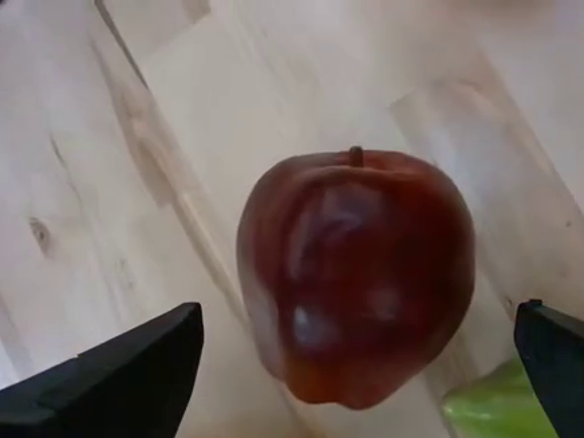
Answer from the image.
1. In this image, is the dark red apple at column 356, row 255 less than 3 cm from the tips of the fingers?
Yes.
